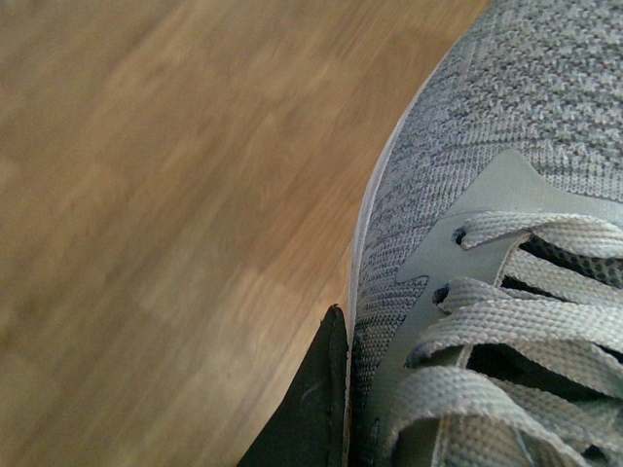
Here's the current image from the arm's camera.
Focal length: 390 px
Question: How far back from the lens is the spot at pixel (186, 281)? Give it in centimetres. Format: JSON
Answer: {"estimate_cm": 53.6}

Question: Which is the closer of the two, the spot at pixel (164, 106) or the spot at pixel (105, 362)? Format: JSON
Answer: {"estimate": "spot at pixel (105, 362)"}

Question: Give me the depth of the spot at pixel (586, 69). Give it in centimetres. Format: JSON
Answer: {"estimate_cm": 8.6}

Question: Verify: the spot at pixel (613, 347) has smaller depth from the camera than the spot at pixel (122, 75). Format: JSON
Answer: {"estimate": true}

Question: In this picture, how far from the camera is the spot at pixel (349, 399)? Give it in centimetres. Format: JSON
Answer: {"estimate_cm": 7.9}

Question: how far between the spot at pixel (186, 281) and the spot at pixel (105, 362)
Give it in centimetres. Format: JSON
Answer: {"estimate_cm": 14.6}

